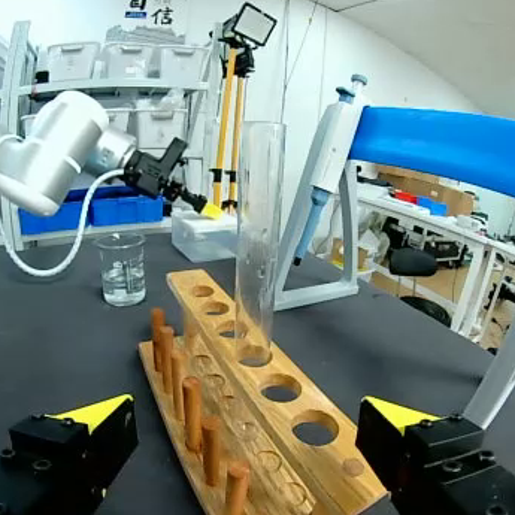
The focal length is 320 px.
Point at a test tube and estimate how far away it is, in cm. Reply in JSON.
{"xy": [264, 139], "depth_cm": 13.0}
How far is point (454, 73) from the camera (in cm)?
283.0
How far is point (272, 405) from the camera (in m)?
0.144
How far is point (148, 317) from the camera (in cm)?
37.2
